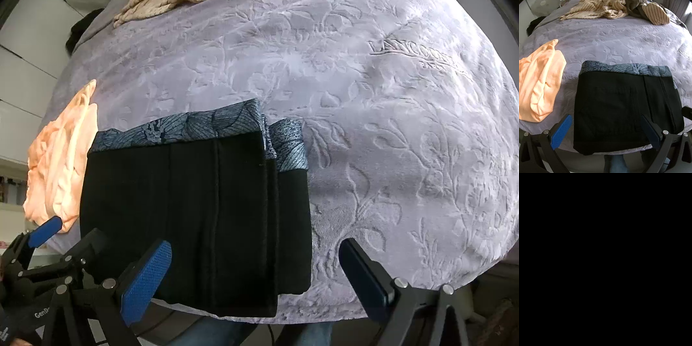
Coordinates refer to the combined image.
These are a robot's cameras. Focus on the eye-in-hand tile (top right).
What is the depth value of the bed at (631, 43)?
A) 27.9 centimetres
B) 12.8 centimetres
A

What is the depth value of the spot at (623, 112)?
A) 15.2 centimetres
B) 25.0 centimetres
A

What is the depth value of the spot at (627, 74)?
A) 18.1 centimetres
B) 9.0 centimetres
A

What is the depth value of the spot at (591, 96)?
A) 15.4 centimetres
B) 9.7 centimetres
A

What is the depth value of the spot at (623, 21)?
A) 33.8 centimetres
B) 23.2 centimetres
A

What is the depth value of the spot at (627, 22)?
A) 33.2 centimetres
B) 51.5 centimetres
A

